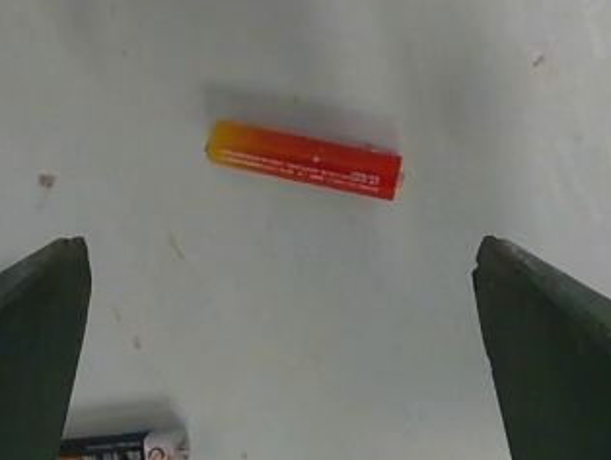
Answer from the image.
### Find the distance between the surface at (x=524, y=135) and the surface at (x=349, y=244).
about 5 cm

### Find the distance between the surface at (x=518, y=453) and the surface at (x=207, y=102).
about 10 cm

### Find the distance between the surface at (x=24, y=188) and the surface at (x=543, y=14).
about 13 cm

